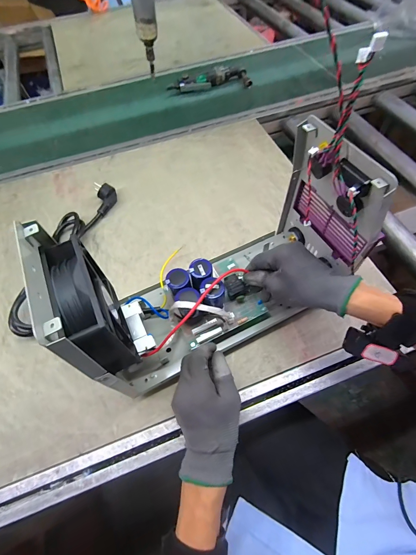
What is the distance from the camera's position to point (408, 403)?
1005mm

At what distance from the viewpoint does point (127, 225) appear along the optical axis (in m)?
0.56

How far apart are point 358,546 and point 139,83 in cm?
111.7

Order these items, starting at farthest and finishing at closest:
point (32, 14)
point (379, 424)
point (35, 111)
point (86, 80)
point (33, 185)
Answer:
1. point (32, 14)
2. point (379, 424)
3. point (86, 80)
4. point (35, 111)
5. point (33, 185)

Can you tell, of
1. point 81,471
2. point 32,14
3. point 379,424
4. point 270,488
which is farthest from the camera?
point 32,14

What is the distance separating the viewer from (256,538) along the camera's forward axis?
0.39 metres

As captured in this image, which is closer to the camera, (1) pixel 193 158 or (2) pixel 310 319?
(2) pixel 310 319

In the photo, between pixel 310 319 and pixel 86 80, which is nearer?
pixel 310 319

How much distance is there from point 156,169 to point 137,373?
464 mm

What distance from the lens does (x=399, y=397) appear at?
1.02 metres

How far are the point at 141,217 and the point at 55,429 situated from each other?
392 millimetres

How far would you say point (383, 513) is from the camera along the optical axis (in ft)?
1.28

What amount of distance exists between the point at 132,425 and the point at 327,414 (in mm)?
941

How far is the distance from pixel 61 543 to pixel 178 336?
0.69 metres

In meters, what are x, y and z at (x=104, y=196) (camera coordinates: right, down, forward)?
(-0.217, -0.169, 0.575)

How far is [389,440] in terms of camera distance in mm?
1006

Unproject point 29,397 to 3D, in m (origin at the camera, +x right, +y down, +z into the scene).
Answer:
(-0.270, 0.181, 0.417)

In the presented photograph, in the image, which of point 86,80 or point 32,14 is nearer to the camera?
point 86,80

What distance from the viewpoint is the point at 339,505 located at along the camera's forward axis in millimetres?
389

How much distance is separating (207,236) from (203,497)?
15.82 inches

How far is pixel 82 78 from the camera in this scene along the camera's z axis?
2.939 feet

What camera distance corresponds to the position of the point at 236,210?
1.912 feet

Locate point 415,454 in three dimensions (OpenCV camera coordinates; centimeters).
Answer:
(73.2, 62.4, 97.2)
